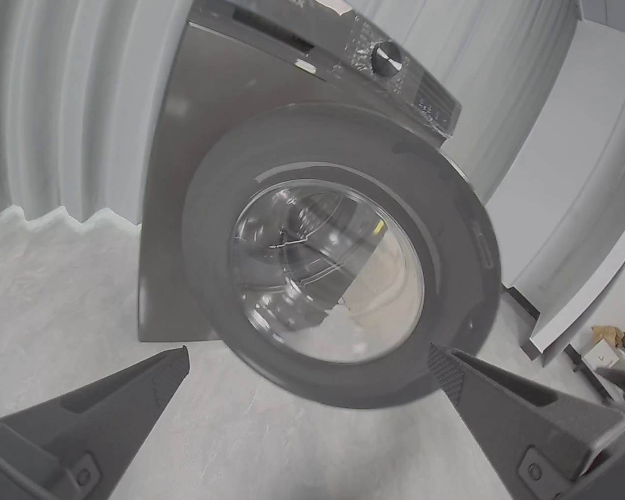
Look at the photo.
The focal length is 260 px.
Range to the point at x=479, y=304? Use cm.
26 centimeters
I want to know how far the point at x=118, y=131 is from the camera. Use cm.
65 centimeters
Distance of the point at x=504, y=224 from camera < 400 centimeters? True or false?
True
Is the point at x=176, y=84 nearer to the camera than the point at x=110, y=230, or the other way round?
The point at x=176, y=84
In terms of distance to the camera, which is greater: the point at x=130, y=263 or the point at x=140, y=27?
The point at x=130, y=263
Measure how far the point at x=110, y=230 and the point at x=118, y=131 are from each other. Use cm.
38 centimeters
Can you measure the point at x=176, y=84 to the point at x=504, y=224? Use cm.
272 centimeters
